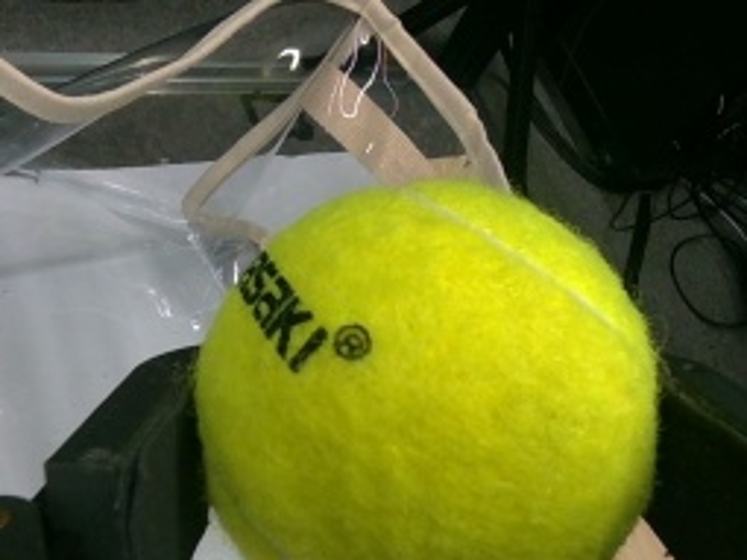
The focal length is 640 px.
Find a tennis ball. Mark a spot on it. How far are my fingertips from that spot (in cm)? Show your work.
Where the fingertips would meet: at (415, 388), depth ≈ 11.2 cm
Tennis ball: at (423, 382), depth ≈ 6.9 cm
Forward = object depth − fingertip depth = 6.9 − 11.2 = -4.3 cm
Right of the fingertips ≈ -0.3 cm
Down from the fingertips ≈ -0.3 cm
Distance = √(forward² + right² + down²) = √((-4.3)² + (-0.3)² + (-0.3)²) = 4.3 cm
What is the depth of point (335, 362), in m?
0.07
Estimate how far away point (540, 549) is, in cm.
7.0
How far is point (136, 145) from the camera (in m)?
1.26
